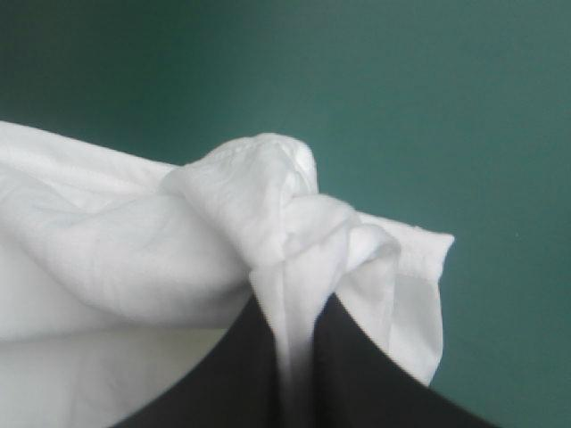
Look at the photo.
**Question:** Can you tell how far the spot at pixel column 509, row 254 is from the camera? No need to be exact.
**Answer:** 195 mm

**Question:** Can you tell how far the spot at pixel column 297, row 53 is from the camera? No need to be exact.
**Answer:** 208 mm

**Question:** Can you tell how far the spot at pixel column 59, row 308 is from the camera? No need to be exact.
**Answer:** 164 mm

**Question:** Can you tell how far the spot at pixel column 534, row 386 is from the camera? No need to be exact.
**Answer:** 186 mm

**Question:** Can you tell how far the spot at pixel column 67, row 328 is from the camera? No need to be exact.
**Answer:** 165 mm

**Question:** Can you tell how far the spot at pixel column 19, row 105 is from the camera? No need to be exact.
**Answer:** 201 mm

